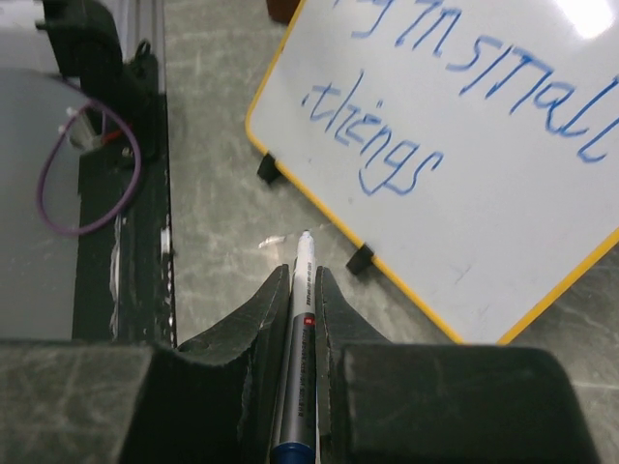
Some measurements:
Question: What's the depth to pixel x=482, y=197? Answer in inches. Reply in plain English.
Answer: It's roughly 11.4 in from the lens.

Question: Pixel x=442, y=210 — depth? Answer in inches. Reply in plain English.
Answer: 12.0 in.

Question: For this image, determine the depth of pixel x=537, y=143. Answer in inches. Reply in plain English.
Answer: That's 10.4 in.

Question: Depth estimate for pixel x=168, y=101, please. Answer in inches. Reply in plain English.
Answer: The depth is 20.8 in.

